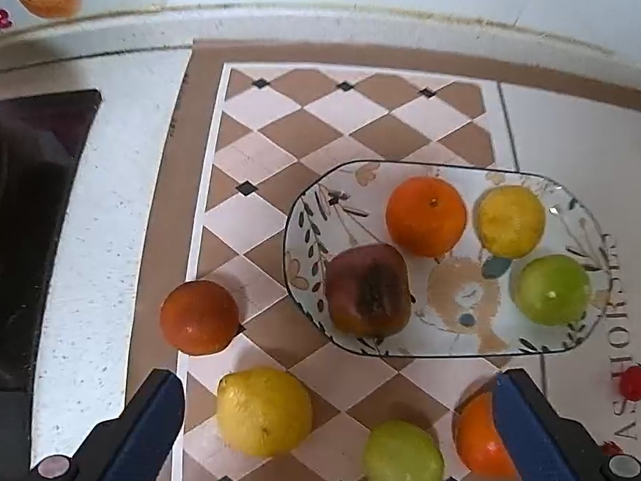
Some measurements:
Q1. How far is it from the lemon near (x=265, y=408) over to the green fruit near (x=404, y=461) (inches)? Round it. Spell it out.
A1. Four inches

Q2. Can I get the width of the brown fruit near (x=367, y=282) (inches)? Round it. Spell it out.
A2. Two inches

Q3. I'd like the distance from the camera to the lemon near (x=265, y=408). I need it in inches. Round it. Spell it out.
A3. Ten inches

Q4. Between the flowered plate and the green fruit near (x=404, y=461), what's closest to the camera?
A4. The green fruit

